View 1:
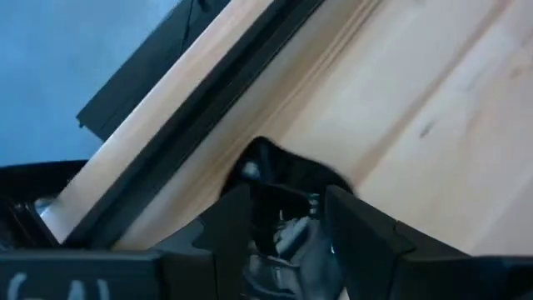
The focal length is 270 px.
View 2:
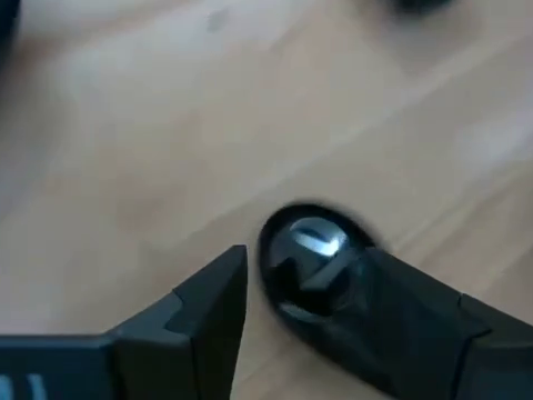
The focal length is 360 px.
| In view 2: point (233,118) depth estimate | 6 in |
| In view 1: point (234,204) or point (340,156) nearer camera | point (234,204) |
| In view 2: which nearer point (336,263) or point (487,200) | point (336,263) |
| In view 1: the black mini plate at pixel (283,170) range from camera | 6 in |
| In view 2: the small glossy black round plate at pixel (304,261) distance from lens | 5 in |
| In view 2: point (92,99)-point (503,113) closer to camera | point (92,99) |
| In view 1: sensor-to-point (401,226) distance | 3 in |
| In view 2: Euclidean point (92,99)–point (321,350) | 5 in |
